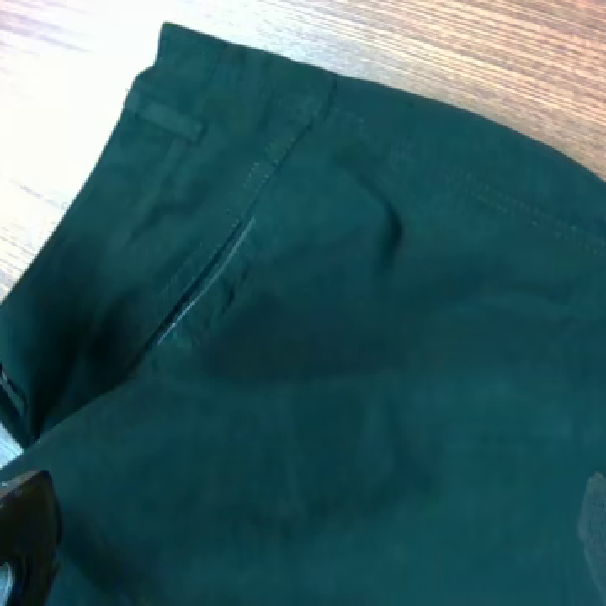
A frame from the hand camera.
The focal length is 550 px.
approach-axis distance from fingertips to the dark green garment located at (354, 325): 15.8 cm
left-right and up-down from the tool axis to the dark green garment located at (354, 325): 1.0 cm to the right; 4.6 cm down
